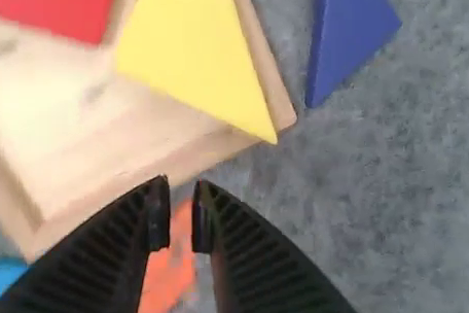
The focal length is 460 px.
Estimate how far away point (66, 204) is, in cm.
18.7
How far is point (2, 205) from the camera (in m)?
0.178
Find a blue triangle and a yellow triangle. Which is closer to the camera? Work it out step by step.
Blue triangle: pixel (356, 21), depth ≈ 18.0 cm
Yellow triangle: pixel (205, 44), depth ≈ 15.6 cm
Depths: 15.6 < 18.0
Closer: yellow triangle
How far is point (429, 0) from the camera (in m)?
0.192
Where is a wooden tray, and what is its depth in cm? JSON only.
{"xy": [51, 135], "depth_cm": 18.0}
